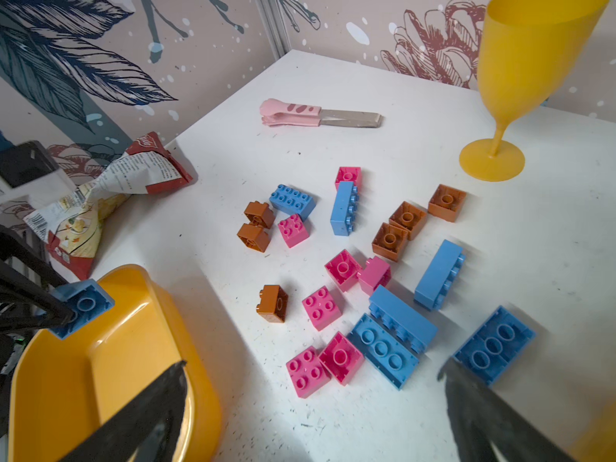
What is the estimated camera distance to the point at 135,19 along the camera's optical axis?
53.4 cm

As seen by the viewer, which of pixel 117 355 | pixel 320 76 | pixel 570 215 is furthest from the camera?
pixel 320 76

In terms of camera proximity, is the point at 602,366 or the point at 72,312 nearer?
the point at 602,366

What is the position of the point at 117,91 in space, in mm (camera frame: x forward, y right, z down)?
(571, -412, -284)

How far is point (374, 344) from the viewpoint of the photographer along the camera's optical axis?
0.834 ft

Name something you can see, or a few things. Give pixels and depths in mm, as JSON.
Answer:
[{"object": "blue bricks", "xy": [384, 349], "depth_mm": 253}]

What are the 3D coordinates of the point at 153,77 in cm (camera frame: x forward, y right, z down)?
(59.8, -35.1, -32.8)

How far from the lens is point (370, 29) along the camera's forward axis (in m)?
0.510

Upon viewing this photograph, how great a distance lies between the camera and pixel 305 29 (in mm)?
641

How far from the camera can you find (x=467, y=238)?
0.293 metres

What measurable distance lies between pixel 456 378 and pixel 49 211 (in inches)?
25.49

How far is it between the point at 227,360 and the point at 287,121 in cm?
39.6

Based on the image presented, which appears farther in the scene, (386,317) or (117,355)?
(117,355)

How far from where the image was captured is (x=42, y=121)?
0.523 meters

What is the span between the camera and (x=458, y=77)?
44.1 centimetres

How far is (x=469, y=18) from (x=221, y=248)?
498 millimetres

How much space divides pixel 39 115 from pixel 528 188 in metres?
0.830

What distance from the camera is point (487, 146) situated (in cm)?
34.6
